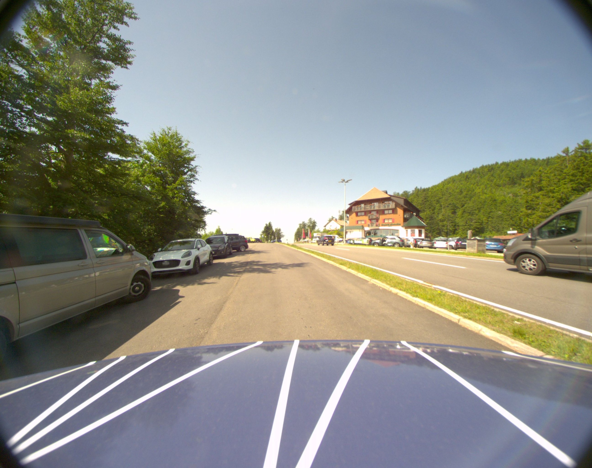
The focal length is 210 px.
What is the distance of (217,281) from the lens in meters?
7.63

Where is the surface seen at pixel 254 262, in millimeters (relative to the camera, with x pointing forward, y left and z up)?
(12073, 2504, -1545)

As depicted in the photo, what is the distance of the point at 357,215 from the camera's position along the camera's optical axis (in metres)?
74.7

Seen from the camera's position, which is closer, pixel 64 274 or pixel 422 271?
pixel 64 274

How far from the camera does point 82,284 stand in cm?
371

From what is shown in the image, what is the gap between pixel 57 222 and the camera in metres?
7.11

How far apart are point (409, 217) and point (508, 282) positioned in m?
69.8

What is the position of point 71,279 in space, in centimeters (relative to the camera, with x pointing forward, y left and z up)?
(353, 384, -74)

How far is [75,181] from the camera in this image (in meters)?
7.72

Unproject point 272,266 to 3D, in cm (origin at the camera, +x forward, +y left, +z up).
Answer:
(1062, 127, -154)

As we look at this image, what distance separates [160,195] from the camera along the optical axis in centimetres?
1312

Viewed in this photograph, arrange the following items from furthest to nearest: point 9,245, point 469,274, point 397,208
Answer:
point 397,208 → point 469,274 → point 9,245

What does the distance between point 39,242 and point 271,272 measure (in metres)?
6.59

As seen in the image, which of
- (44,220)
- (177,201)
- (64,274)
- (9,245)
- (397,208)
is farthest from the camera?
(397,208)

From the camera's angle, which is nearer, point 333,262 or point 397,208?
point 333,262

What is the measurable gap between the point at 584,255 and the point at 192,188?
63.6 feet

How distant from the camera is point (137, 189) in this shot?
41.8 ft

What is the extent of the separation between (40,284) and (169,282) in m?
5.26

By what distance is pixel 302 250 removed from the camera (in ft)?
64.3

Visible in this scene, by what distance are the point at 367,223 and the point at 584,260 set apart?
69.0 metres

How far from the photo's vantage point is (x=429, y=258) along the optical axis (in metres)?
12.7

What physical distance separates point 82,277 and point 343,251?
18.1 meters

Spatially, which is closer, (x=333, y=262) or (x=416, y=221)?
(x=333, y=262)
